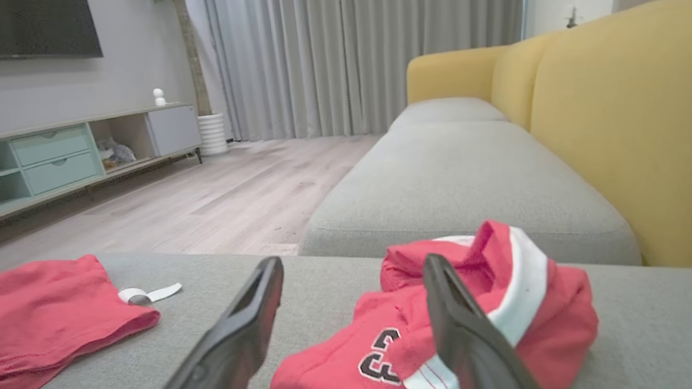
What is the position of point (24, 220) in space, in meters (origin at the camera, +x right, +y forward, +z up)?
(-1.874, 2.023, -0.144)

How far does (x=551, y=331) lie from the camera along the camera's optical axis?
0.206 m

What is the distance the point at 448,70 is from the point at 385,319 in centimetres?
274.3

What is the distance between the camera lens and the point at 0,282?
322 mm

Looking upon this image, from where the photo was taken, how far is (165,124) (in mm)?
2655

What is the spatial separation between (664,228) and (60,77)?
2.975 metres

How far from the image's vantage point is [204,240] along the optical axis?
1.463m

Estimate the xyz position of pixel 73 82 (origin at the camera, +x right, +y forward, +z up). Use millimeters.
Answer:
(-1761, 2365, 724)

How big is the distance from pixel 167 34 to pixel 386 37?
1.906 m

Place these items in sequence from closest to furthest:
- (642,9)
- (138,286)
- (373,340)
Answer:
(373,340) < (138,286) < (642,9)

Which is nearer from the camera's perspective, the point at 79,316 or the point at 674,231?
the point at 79,316

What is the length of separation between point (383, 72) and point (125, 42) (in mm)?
2129

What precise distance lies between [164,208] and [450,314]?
2139mm

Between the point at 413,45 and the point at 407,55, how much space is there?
3.74 inches

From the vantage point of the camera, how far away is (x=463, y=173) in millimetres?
734

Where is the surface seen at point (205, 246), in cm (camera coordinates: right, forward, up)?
(-56.7, 141.8, -20.8)

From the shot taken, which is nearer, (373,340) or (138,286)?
(373,340)

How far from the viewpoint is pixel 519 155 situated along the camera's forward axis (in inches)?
33.77

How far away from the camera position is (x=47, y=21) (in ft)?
7.014

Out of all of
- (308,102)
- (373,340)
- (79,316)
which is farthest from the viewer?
(308,102)

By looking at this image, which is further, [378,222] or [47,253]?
[47,253]

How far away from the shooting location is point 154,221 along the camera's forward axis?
1.762 meters

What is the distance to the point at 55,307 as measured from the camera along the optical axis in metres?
0.310
